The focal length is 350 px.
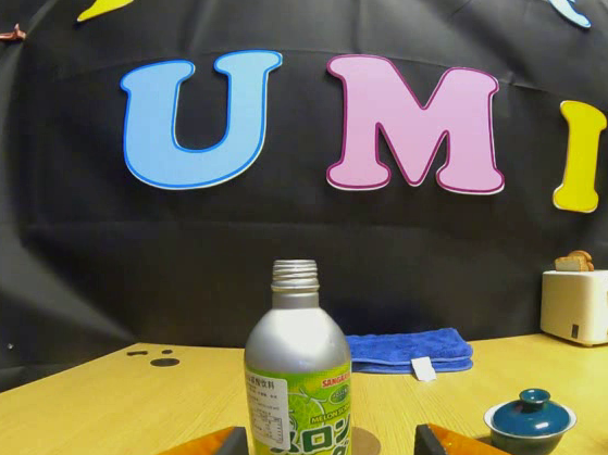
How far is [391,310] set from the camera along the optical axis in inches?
22.34

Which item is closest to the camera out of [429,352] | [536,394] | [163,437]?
[536,394]

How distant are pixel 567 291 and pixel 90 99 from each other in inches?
40.13

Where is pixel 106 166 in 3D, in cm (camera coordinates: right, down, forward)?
(-36.7, -13.9, 56.6)

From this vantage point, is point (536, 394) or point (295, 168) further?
point (295, 168)

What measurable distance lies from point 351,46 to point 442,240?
17.02 inches

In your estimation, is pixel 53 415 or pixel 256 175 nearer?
pixel 53 415

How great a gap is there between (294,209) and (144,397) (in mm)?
390

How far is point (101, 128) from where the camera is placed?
1.850 feet

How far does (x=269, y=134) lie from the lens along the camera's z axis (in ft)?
1.822

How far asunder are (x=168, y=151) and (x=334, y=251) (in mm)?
345

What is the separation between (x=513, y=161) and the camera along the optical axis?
56.2 centimetres

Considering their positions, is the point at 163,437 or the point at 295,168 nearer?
the point at 163,437

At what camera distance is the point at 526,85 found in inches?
22.05

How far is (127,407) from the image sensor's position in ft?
1.076

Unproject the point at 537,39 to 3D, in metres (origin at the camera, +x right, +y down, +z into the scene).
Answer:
(0.515, -0.524, 0.555)

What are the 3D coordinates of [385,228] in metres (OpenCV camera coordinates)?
(0.134, 0.001, 0.563)

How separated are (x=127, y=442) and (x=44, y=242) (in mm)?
528

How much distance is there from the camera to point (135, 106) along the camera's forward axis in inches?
22.06

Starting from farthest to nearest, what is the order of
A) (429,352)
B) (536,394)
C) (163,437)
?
(429,352) > (163,437) > (536,394)

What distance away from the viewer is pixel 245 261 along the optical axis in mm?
568

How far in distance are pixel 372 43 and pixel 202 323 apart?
653 mm

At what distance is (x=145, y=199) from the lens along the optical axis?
0.566m
